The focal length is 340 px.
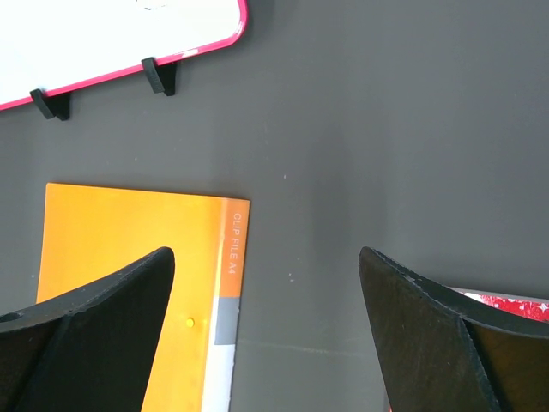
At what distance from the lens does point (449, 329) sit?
0.248ft

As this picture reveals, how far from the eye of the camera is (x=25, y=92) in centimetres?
35.8

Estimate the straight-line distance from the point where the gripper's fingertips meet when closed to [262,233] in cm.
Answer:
14.5

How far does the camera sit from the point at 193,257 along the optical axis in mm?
300

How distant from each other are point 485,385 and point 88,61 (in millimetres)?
382

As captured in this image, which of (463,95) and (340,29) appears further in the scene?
(340,29)

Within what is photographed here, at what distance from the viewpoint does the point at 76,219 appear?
0.36m

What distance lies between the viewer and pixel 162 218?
31.4cm

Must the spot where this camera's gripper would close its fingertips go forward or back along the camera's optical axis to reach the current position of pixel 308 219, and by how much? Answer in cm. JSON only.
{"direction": "forward", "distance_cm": 13.3}

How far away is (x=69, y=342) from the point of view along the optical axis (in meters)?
0.07

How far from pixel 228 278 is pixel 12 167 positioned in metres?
0.32

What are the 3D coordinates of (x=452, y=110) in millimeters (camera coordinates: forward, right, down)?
(251, 134, -74)

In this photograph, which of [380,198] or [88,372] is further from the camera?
[380,198]

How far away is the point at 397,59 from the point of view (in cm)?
26.7

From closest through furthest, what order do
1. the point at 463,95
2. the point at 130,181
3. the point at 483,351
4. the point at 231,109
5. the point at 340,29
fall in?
1. the point at 483,351
2. the point at 463,95
3. the point at 340,29
4. the point at 231,109
5. the point at 130,181

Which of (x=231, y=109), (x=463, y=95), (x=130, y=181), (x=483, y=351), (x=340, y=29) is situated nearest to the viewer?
(x=483, y=351)

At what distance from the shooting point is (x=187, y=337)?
29.9cm

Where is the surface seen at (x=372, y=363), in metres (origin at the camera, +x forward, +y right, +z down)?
(0.258, 0.076, 0.119)

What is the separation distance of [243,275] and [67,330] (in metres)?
0.23

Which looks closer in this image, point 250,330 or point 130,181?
point 250,330

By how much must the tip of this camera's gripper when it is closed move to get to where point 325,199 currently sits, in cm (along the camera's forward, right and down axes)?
(12.9, 4.6, -2.8)

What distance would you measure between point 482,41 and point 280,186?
0.19 metres

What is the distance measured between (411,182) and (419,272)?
2.70 inches

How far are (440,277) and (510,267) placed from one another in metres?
0.05

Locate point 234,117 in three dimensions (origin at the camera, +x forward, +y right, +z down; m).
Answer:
(0.311, -0.037, -0.085)

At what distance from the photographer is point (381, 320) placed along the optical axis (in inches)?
4.73

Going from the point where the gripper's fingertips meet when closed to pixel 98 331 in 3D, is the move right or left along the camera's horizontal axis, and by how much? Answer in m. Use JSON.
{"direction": "left", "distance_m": 0.041}
